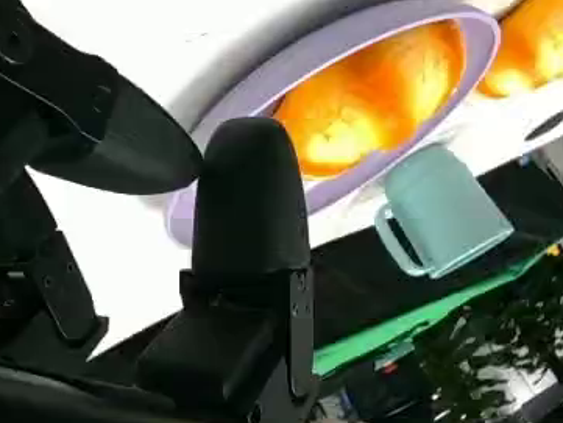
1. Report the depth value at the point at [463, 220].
50.7 cm
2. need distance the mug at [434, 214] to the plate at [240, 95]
29.9 cm
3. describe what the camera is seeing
A black gripper is over a white surface, near a lilac dish holding orange items and a mug lying beside it, with a dark area, a green strip and some leaves beyond.
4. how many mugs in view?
Just one
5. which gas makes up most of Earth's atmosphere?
Nitrogen makes up most of it, about 78 percent.
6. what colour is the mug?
Pale teal
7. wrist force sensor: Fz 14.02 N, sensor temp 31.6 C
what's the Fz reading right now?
Fz is reading 14.02 N.
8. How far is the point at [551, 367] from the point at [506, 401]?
32.3 cm
